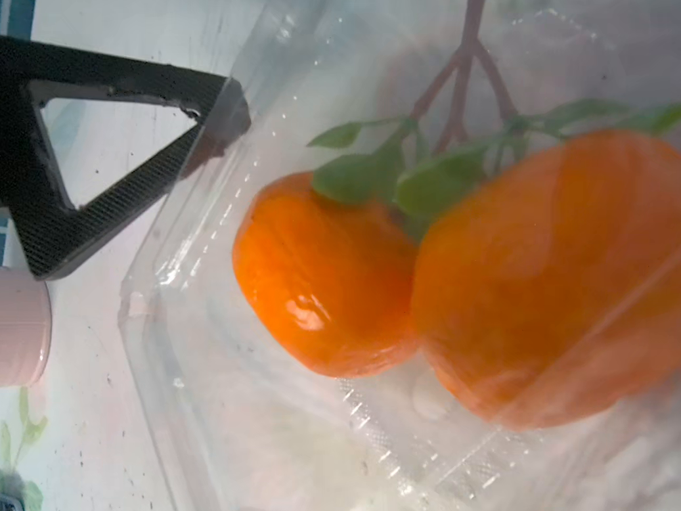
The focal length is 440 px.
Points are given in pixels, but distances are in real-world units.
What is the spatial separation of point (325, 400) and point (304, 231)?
8.6 centimetres

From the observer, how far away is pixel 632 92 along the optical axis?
13.0cm

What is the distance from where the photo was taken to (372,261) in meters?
0.120

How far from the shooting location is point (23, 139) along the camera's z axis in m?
0.114

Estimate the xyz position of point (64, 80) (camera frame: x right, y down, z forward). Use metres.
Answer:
(-0.069, -0.040, 0.115)

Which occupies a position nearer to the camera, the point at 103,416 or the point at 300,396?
the point at 300,396

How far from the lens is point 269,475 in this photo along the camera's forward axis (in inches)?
7.70

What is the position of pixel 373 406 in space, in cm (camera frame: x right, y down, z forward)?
(1.3, 5.5, 16.7)

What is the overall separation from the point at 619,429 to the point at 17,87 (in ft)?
0.590

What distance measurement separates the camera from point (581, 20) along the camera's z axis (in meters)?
0.141

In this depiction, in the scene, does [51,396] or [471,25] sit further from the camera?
[51,396]

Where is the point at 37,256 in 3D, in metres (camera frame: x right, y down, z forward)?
(-0.080, 0.001, 0.117)

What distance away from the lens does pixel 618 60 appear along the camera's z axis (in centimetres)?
13.3

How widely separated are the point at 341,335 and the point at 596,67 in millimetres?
106

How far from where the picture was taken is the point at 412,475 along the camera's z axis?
0.155 metres

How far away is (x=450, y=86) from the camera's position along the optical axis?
163 millimetres

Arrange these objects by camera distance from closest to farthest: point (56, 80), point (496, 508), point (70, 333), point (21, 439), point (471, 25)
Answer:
1. point (56, 80)
2. point (496, 508)
3. point (471, 25)
4. point (70, 333)
5. point (21, 439)

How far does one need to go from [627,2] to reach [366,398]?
144mm

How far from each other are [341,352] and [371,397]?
5.4cm

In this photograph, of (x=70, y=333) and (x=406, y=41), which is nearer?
(x=406, y=41)

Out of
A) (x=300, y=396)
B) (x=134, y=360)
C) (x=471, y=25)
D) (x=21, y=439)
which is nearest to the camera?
(x=471, y=25)

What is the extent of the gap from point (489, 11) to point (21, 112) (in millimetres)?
144

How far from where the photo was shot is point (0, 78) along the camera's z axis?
0.370 ft
